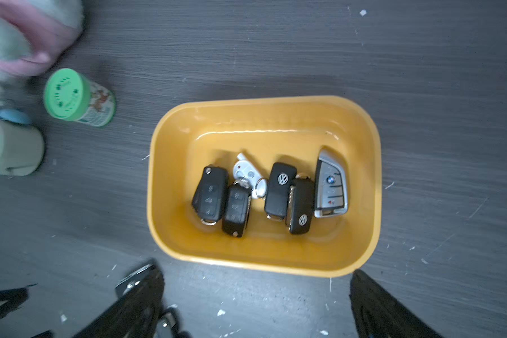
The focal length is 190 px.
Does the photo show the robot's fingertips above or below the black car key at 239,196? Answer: below
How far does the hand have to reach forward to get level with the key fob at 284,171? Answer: roughly 0.148 meters
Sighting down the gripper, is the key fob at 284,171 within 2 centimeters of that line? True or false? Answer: false
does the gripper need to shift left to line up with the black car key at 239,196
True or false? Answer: true
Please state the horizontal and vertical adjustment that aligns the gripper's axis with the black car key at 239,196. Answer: 0.031 meters left, 0.047 meters down
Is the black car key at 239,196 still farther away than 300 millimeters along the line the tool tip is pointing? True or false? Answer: false
